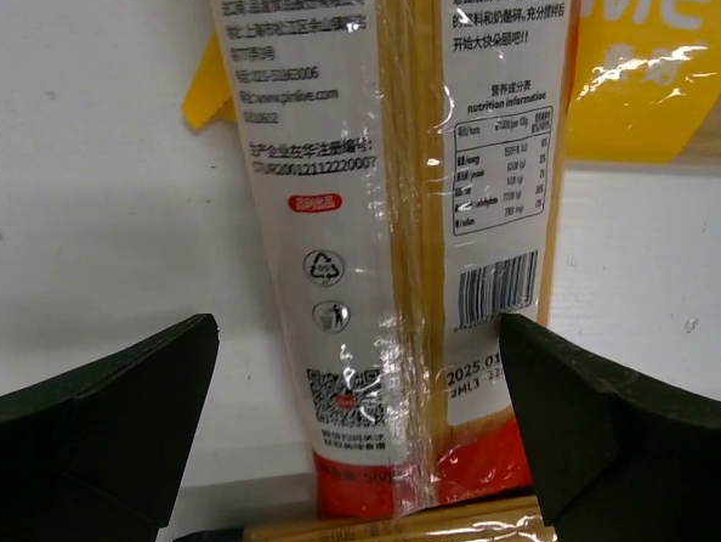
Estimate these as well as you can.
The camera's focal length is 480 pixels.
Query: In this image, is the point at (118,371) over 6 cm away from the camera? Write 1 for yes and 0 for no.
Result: 1
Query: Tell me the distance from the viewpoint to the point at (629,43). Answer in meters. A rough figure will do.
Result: approximately 0.12 m
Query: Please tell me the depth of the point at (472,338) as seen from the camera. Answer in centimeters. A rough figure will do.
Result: approximately 14 cm
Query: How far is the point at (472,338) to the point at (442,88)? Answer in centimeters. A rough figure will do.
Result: approximately 7 cm
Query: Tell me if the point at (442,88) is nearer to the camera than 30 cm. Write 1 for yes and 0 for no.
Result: 1
